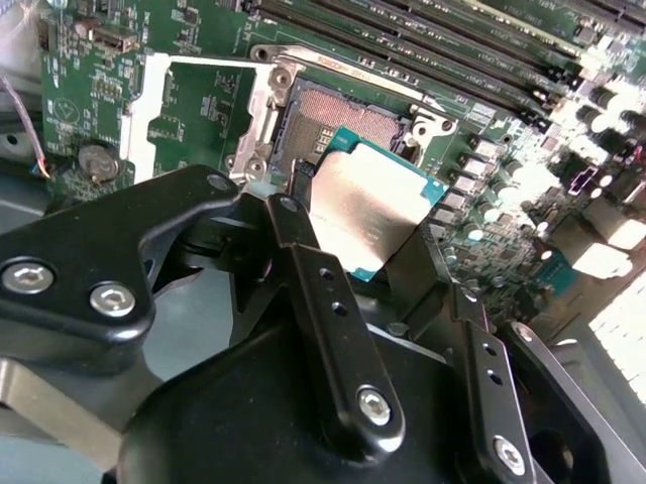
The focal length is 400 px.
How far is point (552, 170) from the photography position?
0.208 m

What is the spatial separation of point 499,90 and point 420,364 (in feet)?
0.494

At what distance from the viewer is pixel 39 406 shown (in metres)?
0.062

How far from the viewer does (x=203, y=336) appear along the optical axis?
198mm

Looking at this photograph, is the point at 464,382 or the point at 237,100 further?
the point at 237,100

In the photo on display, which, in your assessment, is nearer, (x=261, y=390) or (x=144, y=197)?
(x=261, y=390)

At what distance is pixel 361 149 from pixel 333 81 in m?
0.058

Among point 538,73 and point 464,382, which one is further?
point 538,73

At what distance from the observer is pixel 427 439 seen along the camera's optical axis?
2.71 inches

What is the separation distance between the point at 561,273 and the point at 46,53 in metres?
0.296

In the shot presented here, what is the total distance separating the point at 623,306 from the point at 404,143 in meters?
0.142

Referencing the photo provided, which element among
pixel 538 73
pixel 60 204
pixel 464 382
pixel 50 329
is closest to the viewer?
pixel 50 329

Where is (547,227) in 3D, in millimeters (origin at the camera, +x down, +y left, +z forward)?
(-7, -130, 228)

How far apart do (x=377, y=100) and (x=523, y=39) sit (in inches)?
2.61

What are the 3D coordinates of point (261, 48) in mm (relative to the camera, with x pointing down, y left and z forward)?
(-85, 27, 176)

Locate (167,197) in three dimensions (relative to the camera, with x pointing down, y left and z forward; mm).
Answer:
(-10, 36, 93)

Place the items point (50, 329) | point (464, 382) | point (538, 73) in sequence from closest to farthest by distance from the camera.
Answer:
point (50, 329) < point (464, 382) < point (538, 73)

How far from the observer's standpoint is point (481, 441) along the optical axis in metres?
0.067

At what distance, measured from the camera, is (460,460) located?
0.221 ft

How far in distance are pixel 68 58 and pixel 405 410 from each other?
0.207 meters

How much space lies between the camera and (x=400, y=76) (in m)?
0.181

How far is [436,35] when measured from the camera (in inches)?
6.69

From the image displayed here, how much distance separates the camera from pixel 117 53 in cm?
18.0
